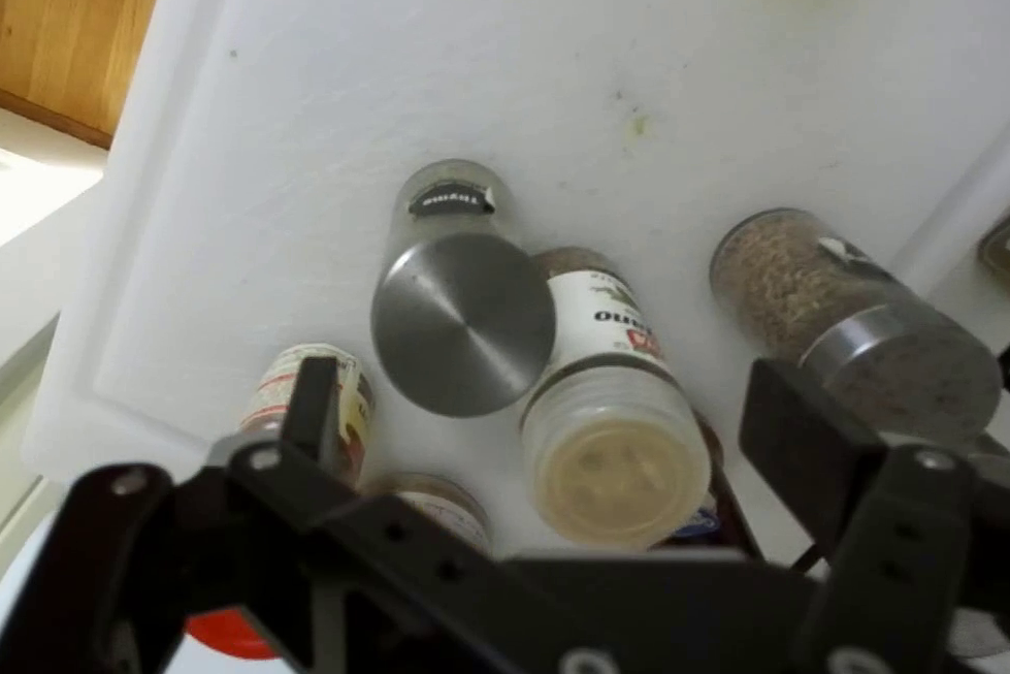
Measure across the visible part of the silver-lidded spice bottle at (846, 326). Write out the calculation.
True size ≈ 9.4 cm
Edge pixels: (726, 235), (982, 429)
Size in the image = sqrt((982 - 726)^2 + (429 - 235)^2) = 321 px
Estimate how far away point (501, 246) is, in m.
0.176
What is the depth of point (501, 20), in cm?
23.8
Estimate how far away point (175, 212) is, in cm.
27.6
